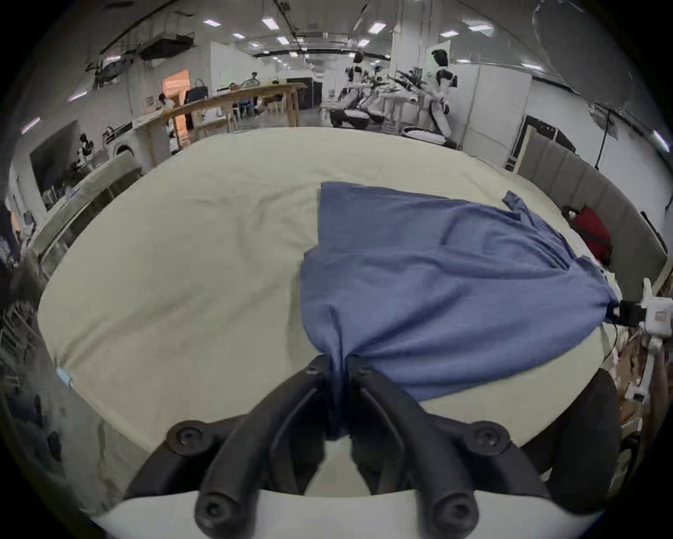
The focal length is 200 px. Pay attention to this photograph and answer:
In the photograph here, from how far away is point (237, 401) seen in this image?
0.375 feet

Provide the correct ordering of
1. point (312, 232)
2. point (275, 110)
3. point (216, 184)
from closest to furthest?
point (312, 232)
point (216, 184)
point (275, 110)

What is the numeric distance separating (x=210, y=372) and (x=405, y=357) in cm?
15.3

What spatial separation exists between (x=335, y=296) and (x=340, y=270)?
1.16 inches

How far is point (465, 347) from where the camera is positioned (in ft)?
0.43

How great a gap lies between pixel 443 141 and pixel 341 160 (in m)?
2.32

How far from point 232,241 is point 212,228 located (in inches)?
2.12

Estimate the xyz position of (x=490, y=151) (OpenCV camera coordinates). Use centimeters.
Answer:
(221.7, -171.2, 195.8)

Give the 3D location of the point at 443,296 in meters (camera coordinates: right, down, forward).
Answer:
(0.102, 0.025, 0.173)

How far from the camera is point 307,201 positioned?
0.974 ft

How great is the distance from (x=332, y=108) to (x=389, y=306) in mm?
3956

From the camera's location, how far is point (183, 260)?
0.20 m

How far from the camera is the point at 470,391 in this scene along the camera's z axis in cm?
11.4

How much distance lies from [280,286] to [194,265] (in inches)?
4.64

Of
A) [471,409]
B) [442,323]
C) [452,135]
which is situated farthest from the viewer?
[452,135]

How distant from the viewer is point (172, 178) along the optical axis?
1.355 feet

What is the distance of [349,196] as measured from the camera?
0.992ft

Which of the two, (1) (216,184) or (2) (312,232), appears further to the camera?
(1) (216,184)

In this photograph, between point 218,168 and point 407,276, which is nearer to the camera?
point 407,276

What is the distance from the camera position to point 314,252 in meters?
0.21

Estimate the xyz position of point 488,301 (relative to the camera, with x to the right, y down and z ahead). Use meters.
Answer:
(0.166, 0.034, 0.176)

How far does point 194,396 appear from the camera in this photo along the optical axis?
0.359 feet
